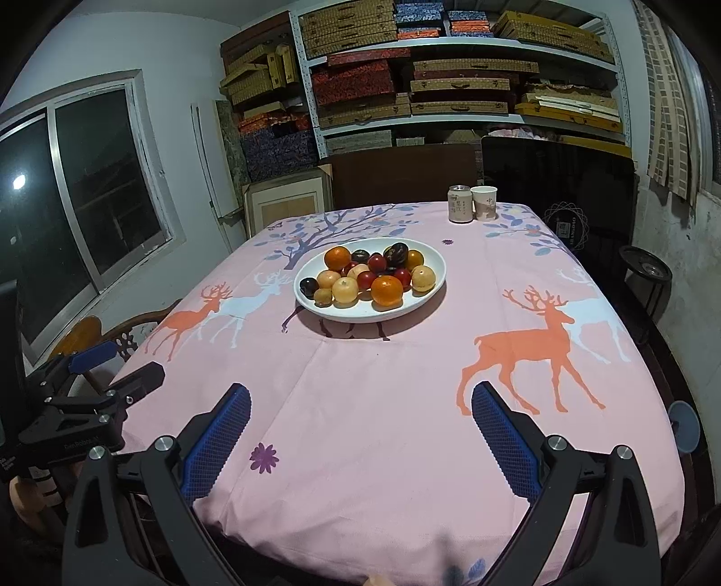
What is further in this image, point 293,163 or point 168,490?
point 293,163

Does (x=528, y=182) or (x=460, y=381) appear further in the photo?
(x=528, y=182)

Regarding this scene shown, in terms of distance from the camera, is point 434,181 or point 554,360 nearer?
point 554,360

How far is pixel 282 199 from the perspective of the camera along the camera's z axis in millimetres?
1598

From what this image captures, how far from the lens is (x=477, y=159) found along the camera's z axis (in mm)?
1241

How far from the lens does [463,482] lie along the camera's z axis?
19.6 centimetres

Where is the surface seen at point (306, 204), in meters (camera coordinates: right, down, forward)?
(-0.335, -0.617, 1.571)

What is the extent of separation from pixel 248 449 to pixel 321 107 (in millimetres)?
1663

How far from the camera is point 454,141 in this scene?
1299mm

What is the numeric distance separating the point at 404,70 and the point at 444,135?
0.462m

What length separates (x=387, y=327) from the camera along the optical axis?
0.388m

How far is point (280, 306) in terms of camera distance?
1.572 ft

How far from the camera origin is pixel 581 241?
3.878 feet

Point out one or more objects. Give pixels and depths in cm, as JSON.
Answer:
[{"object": "can", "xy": [460, 204], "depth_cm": 63.3}]

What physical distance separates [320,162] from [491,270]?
1393 mm

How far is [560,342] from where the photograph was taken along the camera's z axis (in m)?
0.293

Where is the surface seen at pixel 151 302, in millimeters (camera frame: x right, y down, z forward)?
(-1130, -28, 1176)

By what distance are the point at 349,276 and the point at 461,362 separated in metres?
0.226
